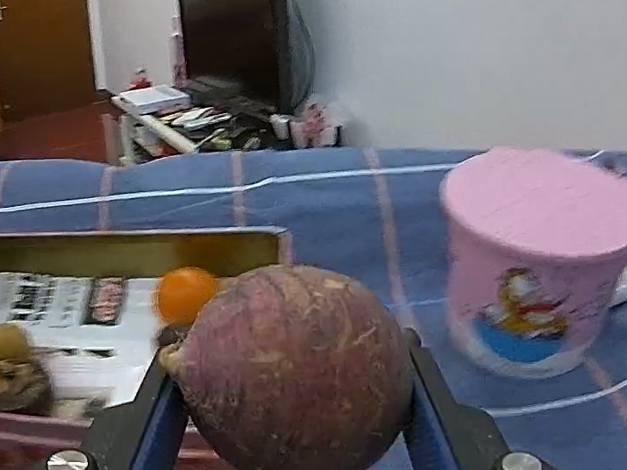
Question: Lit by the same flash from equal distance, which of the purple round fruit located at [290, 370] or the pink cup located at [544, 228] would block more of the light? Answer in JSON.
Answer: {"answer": "the pink cup"}

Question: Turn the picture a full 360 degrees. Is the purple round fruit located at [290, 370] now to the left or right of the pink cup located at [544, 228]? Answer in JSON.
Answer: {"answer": "left"}

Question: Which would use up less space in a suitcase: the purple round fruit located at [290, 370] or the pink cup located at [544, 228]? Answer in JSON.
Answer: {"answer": "the purple round fruit"}

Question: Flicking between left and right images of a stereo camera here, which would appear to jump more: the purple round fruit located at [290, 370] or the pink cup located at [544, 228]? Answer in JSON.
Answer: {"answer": "the purple round fruit"}

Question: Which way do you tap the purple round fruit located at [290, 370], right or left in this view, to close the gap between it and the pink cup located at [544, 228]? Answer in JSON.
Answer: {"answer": "right"}

